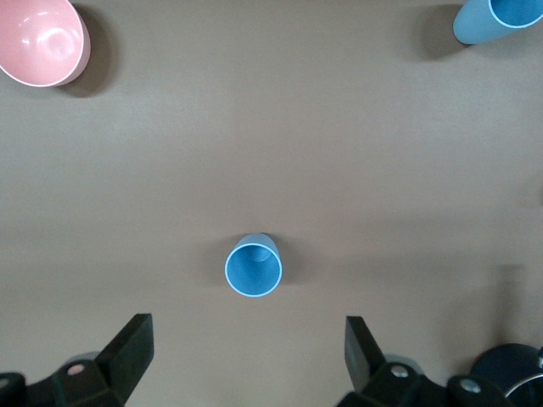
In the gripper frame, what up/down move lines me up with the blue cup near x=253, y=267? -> Down by 8.4 centimeters
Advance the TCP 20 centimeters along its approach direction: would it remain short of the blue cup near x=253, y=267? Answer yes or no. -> Yes
